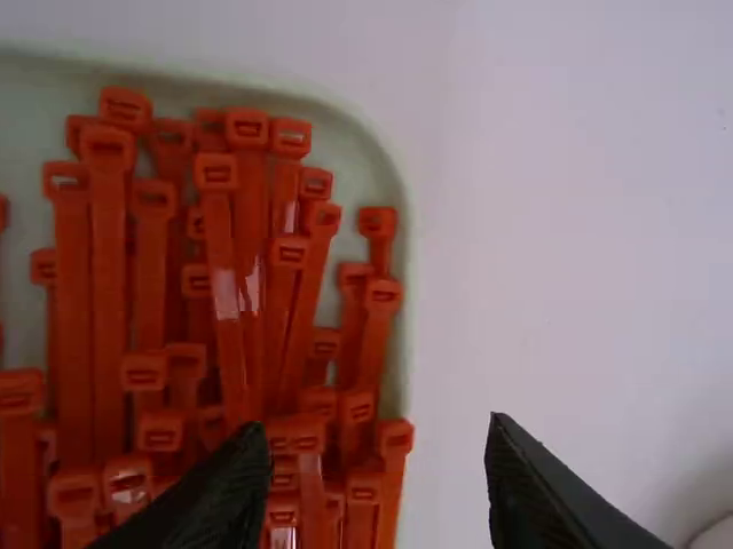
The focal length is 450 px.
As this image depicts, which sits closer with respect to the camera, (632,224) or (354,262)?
(354,262)

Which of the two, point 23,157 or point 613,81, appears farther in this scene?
point 613,81

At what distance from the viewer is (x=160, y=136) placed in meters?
0.099

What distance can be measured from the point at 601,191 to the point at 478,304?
2.59 inches

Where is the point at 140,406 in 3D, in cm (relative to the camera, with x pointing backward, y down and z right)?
(-9.8, 2.8, -5.2)

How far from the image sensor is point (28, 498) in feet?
0.300

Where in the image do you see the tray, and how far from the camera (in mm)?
(394,183), 121 mm

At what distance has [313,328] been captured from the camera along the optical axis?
117mm

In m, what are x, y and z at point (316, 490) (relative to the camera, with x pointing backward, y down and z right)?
(-0.114, 0.054, -0.015)

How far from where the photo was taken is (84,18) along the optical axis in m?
0.096

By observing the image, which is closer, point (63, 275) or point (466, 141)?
point (63, 275)

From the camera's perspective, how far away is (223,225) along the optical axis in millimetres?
102

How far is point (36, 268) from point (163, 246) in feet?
0.083

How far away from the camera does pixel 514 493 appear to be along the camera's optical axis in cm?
7.7

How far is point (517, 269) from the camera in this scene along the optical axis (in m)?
0.151

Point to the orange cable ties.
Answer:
(230, 297)

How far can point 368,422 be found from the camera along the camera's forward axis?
119mm

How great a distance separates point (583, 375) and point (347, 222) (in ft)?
0.361

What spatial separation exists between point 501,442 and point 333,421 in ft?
0.155
